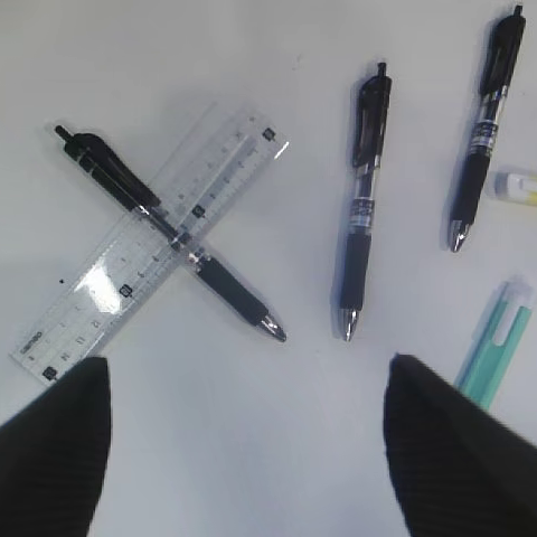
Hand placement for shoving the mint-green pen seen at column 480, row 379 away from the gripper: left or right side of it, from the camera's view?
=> Left
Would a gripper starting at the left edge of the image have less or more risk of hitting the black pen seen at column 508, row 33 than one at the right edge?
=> Less
